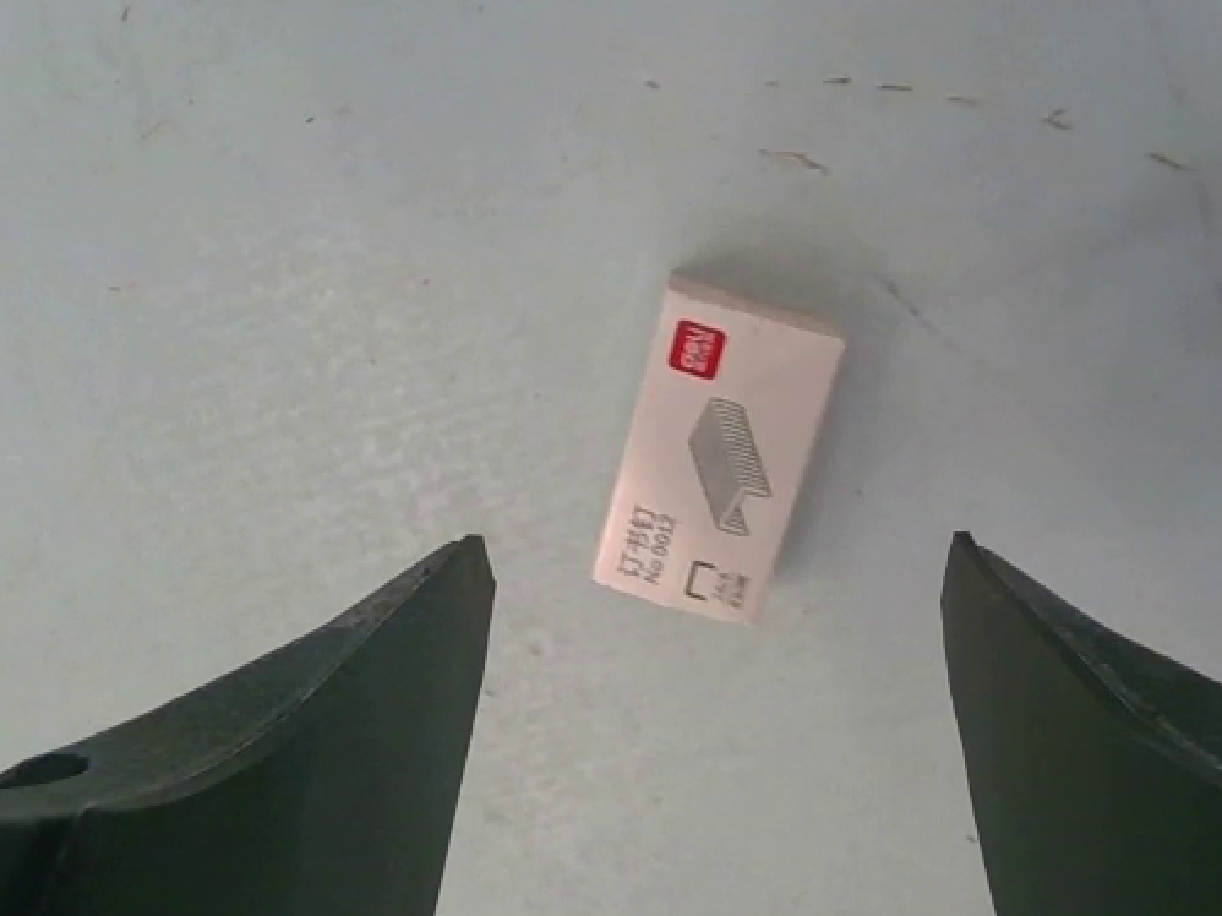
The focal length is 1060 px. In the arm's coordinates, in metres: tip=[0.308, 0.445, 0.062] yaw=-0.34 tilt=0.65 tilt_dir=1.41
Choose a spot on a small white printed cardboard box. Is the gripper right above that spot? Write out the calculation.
Small white printed cardboard box: at (740, 368)
Spot straight below the gripper: (736, 500)
Error right in the picture ~ 0.001 m
Error up in the picture ~ 0.022 m
Picture right, in the arm's axes = (cos(yaw), sin(yaw)) = (cos(-0.34), sin(-0.34)) = (0.943, -0.333)
Picture up, in the arm's axes = (-sin(yaw), cos(yaw)) = (0.333, 0.943)
Move = error right * picture right + error up * picture up = 0.001 * (0.943, -0.333) + 0.022 * (0.333, 0.943) = (0.008, 0.020) m
New position = tip + move = (0.308, 0.445) + (0.008, 0.020) = (0.316, 0.465) m
Length of the move = sqrt(0.008**2 + 0.020**2) = 0.022 m
Lined up (within 0.02 m)? 0.022 >= 0.02, so no
